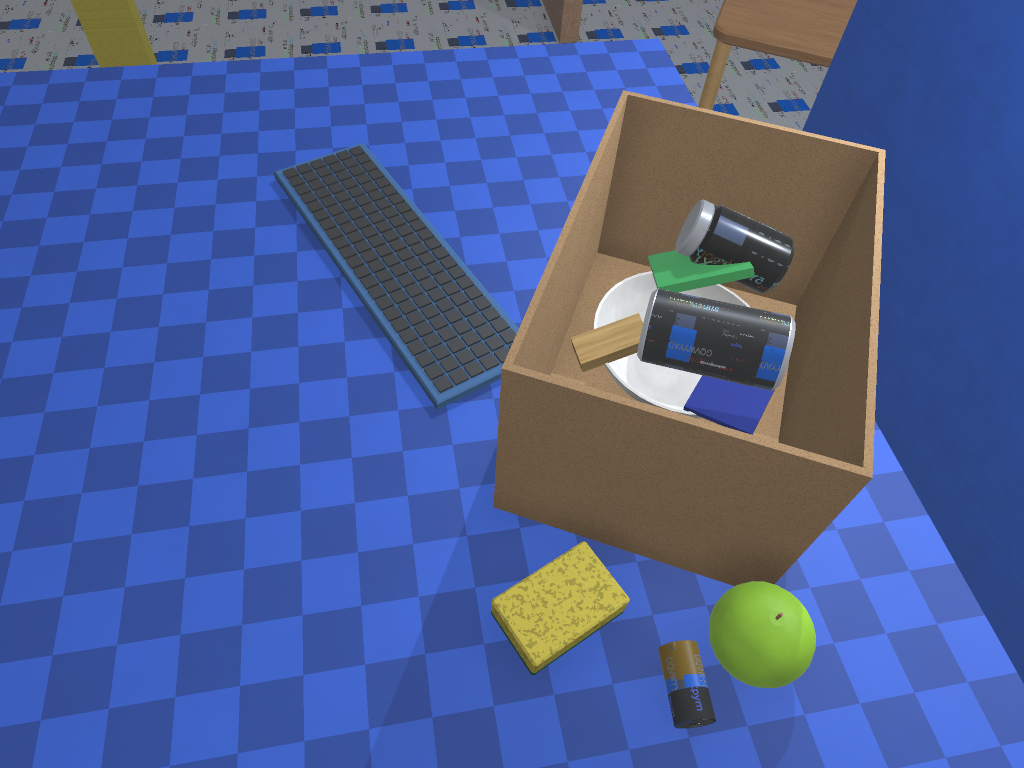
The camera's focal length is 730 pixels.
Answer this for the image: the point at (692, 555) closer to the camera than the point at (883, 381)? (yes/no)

Yes

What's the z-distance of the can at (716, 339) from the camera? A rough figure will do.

60 cm

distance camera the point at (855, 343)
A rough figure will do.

59 cm

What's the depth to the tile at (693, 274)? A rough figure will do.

73 cm

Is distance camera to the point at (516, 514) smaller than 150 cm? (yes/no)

Yes

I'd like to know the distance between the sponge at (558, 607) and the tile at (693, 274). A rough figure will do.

35 cm

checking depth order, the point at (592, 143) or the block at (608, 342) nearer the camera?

The block at (608, 342)

